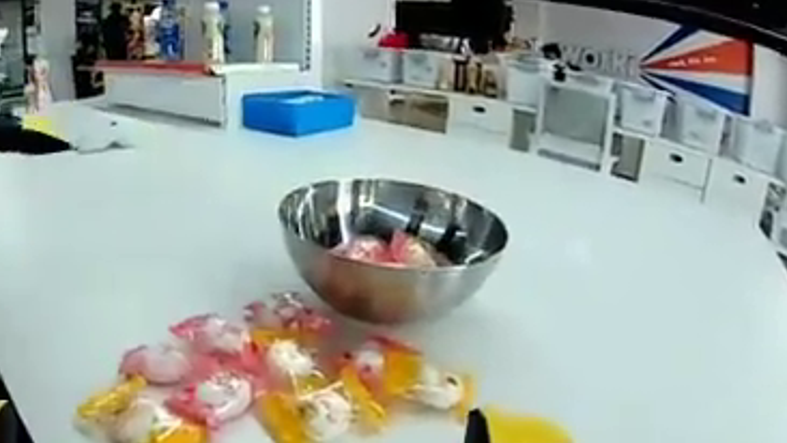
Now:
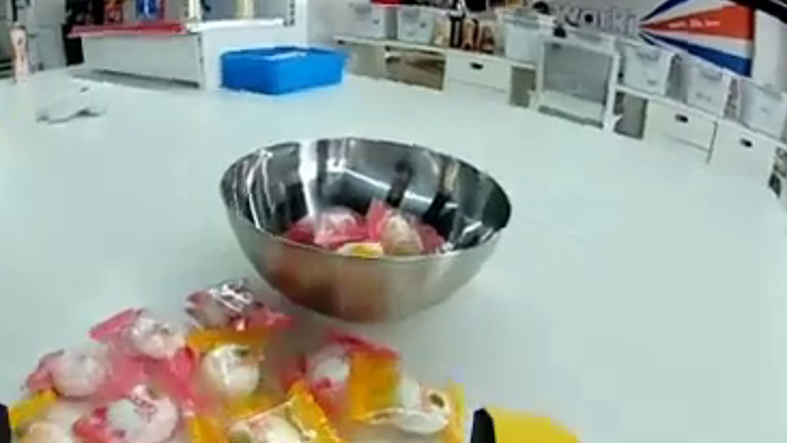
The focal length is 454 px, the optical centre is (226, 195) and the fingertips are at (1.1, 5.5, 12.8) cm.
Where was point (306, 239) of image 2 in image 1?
[341, 261]
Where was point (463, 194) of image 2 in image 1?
[469, 226]
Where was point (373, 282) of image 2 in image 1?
[400, 290]
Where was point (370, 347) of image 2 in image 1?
[398, 345]
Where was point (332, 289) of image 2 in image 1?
[367, 296]
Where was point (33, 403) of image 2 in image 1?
[129, 385]
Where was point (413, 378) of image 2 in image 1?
[433, 367]
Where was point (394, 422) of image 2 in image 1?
[420, 398]
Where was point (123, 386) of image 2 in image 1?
[204, 372]
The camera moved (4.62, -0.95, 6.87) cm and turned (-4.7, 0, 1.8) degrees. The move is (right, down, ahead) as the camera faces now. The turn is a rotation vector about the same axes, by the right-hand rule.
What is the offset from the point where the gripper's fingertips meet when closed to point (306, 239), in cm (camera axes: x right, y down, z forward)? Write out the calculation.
In image 1: (341, 261)
Lens distortion: too large to triangulate
Depth by eye ≈ 33.6 cm
Right of the camera = (x - centre x) * depth / focal length = (306 - 226) * 33.6 / 454 = 5.9 cm
Down from the camera = (y - centre y) * depth / focal length = (239 - 195) * 33.6 / 454 = 3.3 cm
From the fingertips = (right, down, depth) - fingertips = (5.9, 3.3, 33.6) - (1.1, 5.5, 12.8) = (4.8, -2.2, 20.8) cm
Between the fingers? no
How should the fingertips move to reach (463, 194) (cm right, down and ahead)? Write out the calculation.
In image 1: (469, 226)
Lens distortion: too large to triangulate
Depth by eye ≈ 30.3 cm
Right of the camera ≈ 17.4 cm
Down from the camera ≈ -0.1 cm
From the fingertips = (right, down, depth) - fingertips = (17.4, -0.1, 30.3) - (1.1, 5.5, 12.8) = (16.3, -5.6, 17.5) cm
Between the fingers? no
